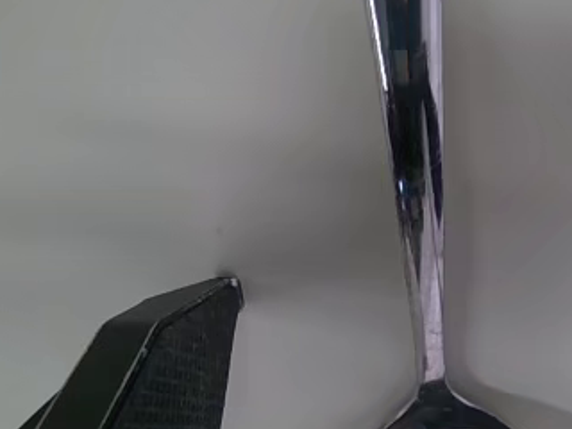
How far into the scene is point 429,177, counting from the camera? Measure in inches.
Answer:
3.8 inches
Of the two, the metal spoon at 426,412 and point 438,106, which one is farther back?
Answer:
the metal spoon at 426,412
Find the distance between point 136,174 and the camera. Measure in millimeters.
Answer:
97 millimeters
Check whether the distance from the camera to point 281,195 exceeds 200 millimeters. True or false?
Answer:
false
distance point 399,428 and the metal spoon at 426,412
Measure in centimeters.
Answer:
0.5 centimeters
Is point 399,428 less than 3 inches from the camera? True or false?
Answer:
false
